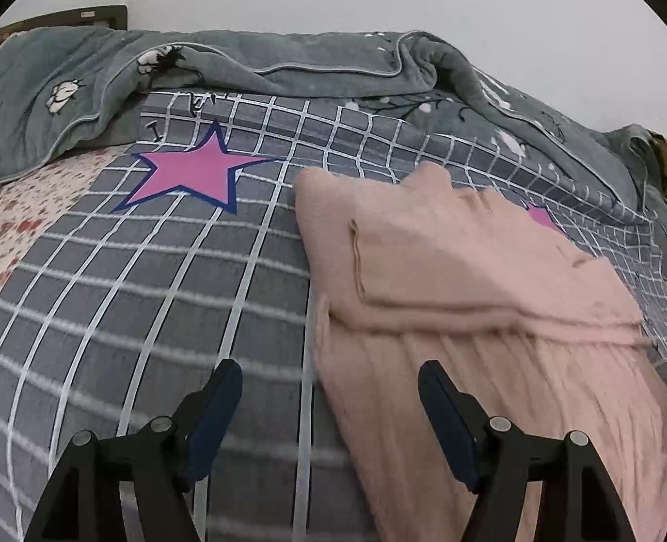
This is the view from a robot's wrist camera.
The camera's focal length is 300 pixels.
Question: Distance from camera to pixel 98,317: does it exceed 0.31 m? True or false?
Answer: false

